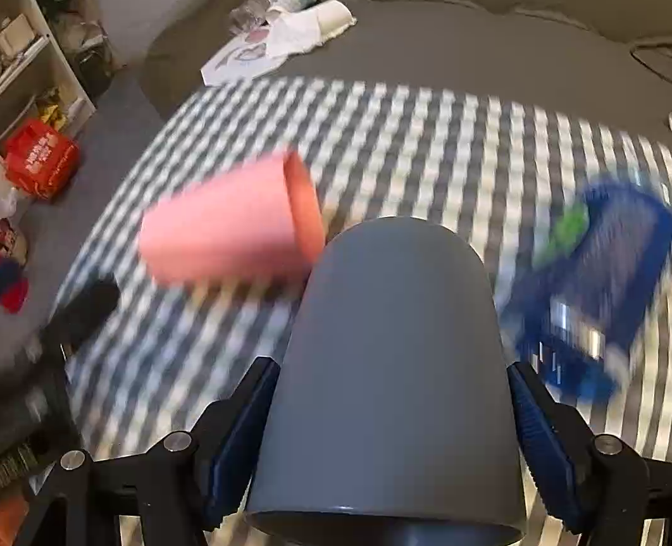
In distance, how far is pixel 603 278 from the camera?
0.123 metres

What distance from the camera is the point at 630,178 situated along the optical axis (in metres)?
0.142

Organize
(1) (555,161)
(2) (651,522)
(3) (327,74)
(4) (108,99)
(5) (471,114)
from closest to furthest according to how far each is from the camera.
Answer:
1. (2) (651,522)
2. (1) (555,161)
3. (5) (471,114)
4. (3) (327,74)
5. (4) (108,99)

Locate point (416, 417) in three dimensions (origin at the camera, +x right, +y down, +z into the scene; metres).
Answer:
(0.015, 0.029, 0.073)

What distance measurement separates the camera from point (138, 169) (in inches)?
11.86

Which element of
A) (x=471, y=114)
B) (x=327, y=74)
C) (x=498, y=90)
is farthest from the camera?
(x=327, y=74)

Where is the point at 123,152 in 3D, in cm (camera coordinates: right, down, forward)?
(-78.4, -41.9, 121.4)

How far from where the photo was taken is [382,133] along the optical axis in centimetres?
26.6

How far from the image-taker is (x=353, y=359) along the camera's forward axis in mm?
86

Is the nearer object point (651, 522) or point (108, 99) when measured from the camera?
point (651, 522)

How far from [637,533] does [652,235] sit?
13.7 cm

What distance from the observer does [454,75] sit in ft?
2.006

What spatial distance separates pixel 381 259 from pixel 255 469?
0.068m

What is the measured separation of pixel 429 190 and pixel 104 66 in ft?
6.516

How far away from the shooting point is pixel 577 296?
0.405 feet

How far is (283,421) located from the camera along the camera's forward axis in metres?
0.083

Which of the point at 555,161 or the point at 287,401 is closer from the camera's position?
the point at 287,401

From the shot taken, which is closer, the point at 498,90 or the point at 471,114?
the point at 471,114

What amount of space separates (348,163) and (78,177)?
1.411 metres

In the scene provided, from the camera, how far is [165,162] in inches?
11.72

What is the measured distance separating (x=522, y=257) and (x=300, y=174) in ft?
0.439

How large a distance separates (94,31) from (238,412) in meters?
2.097

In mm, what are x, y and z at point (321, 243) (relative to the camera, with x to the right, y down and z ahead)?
(-9, -17, 221)
